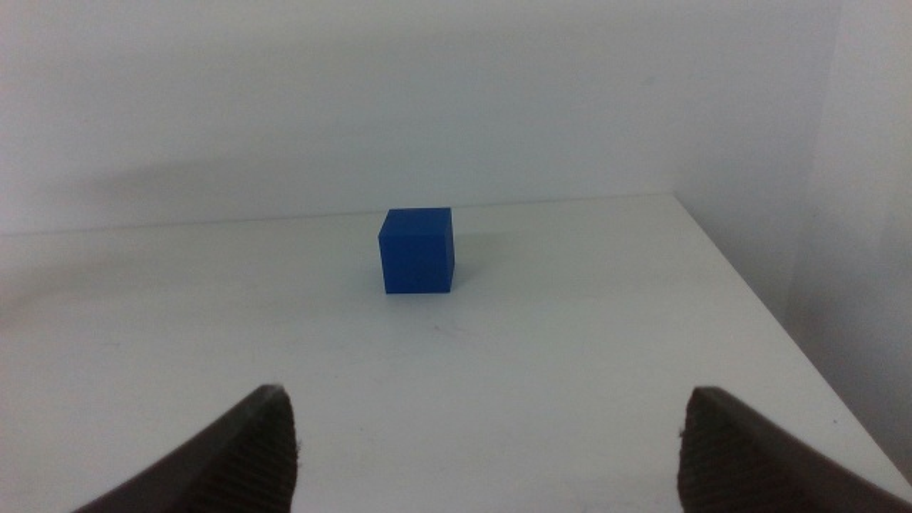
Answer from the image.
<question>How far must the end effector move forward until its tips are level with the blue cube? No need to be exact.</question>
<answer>Roughly 347 mm.</answer>
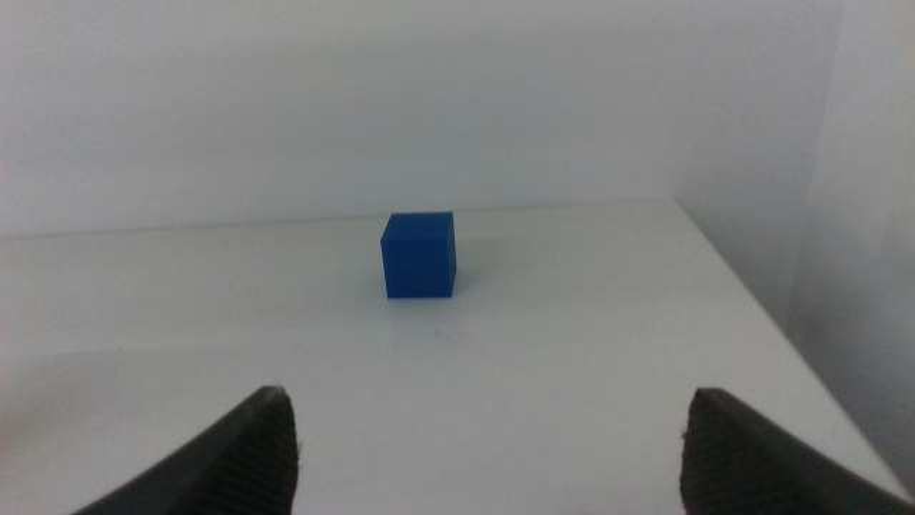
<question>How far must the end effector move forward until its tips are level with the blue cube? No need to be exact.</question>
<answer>Roughly 347 mm.</answer>
